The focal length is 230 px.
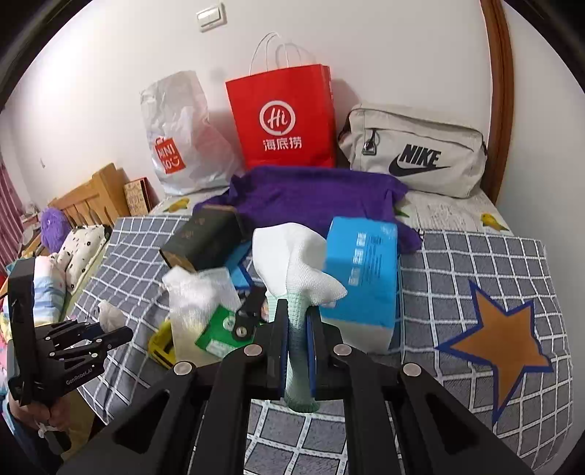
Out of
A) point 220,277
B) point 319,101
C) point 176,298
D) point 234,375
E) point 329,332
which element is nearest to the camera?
point 234,375

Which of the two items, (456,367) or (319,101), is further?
(319,101)

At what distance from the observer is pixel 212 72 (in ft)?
1.578

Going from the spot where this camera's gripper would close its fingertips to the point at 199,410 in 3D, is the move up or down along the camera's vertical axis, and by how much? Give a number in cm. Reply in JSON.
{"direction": "down", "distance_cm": 1.7}

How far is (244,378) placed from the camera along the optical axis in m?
0.062

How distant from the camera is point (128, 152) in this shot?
704 millimetres

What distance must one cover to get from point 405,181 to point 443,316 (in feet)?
1.029

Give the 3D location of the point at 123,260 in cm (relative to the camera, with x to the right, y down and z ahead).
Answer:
(-38.0, 2.6, 38.5)

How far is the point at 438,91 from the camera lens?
0.402 metres

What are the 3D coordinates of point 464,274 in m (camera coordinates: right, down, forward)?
(0.240, 0.038, 0.255)

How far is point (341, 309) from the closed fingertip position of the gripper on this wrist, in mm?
76

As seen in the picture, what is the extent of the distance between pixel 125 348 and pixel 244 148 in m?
0.510

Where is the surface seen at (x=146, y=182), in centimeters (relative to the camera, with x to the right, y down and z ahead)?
(-65.1, -28.6, 78.7)

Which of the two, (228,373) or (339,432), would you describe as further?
(339,432)

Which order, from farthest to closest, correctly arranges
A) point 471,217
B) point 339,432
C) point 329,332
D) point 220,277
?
1. point 471,217
2. point 220,277
3. point 339,432
4. point 329,332

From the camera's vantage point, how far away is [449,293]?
242 mm

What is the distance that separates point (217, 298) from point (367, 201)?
0.324 metres

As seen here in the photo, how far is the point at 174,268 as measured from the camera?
0.849ft

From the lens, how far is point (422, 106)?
1.465ft

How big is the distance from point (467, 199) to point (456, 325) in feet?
1.157

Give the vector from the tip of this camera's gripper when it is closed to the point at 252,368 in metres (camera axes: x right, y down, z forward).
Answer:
(-0.017, 0.005, -0.060)

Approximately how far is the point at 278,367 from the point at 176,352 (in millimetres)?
170

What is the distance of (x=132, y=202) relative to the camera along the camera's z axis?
32.09 inches

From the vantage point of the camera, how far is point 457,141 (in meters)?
0.362

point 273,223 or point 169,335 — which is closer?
point 169,335

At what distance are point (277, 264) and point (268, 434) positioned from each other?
165 millimetres

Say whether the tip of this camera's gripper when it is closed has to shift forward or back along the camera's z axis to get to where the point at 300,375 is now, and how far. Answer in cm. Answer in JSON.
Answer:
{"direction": "back", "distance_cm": 3.0}
